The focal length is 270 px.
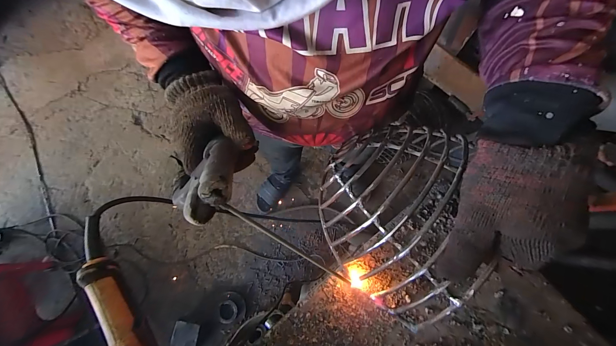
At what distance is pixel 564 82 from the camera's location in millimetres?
189

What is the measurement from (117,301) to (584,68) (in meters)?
0.445

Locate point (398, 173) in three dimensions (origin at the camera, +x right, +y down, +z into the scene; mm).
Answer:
(410, 4, 1220)

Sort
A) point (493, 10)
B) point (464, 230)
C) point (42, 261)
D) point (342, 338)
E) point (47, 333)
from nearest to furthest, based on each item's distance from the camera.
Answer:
point (464, 230)
point (493, 10)
point (342, 338)
point (47, 333)
point (42, 261)

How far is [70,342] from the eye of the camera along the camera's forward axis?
105.0cm

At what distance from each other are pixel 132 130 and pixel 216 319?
962 millimetres

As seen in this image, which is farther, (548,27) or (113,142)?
(113,142)

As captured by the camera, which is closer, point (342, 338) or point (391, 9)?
point (391, 9)

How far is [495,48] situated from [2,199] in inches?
74.59

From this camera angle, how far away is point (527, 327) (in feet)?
0.943

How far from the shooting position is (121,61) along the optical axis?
139.2 centimetres

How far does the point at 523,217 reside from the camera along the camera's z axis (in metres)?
0.192

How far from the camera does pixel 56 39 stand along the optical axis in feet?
4.655

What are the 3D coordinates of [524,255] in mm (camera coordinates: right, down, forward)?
(162, 62, 202)

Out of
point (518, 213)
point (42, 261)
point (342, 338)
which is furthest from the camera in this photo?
point (42, 261)

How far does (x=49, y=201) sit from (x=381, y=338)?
1.579m

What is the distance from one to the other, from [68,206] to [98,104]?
1.678 ft

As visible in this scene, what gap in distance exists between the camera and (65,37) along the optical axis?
1439 mm

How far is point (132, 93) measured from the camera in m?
1.362

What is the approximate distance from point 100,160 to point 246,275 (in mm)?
889

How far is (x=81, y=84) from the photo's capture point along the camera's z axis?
1376 mm

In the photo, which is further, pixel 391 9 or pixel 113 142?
pixel 113 142

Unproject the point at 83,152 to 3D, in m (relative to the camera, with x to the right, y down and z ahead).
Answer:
(-1.077, -0.098, 1.292)
